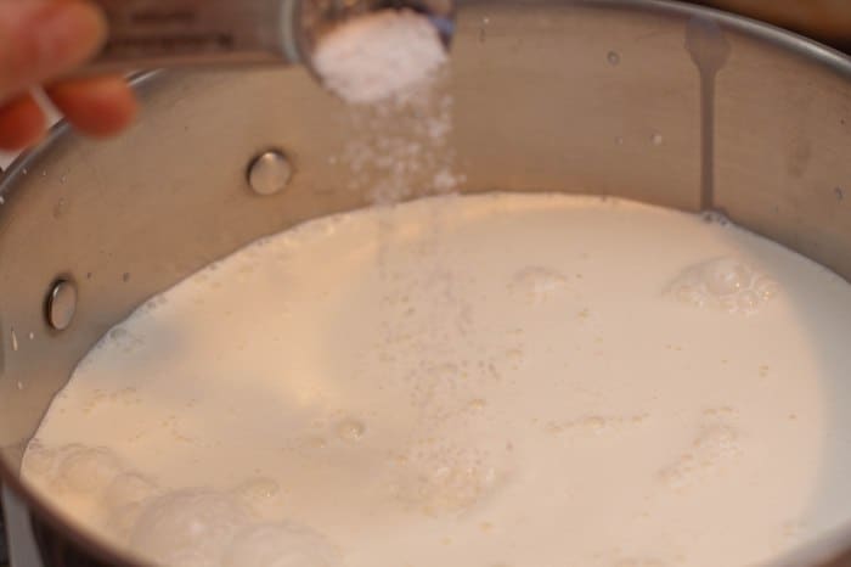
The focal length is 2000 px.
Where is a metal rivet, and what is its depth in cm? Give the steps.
Position in the image: (61, 304)
Endpoints: (58, 330), (65, 280)
Size in pixels = √((65 - 58)² + (330 - 280)²) = 50 px
Physical size ≈ 1.2 cm
Depth = focal length × physical size / size in pixels = 2000 × 1.2 / 50 = 48.0 cm
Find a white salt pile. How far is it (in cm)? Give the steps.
Position in the image: (378, 55)
Endpoints: (316, 71), (439, 40)
Size in pixels = √((439 - 316)² + (71 - 40)²) = 127 px
Physical size ≈ 2.5 cm
Depth = focal length × physical size / size in pixels = 2000 × 2.5 / 127 = 39.4 cm
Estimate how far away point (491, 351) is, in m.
0.475
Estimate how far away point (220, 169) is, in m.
0.495
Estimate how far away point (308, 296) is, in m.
0.497
